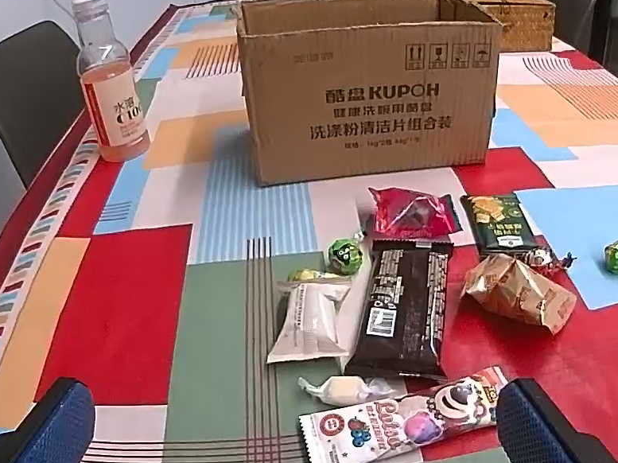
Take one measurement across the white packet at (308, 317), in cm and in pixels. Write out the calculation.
Actual size ≈ 5.1 cm
Opposite edges: (306, 359), (311, 280)
Size in pixels = √((311 − 306)² + (359 − 280)²) = 79 px
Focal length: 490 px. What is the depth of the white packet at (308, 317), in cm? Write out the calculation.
Depth = focal length × actual size / size in pixels = 490 × 5.1 / 79 = 31.6 cm
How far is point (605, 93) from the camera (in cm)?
61.1
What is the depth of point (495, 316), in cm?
31.7
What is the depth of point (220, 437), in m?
0.27
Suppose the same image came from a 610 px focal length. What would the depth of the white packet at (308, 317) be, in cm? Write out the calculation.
Depth = focal length × actual size / size in pixels = 610 × 5.1 / 79 = 39.4 cm
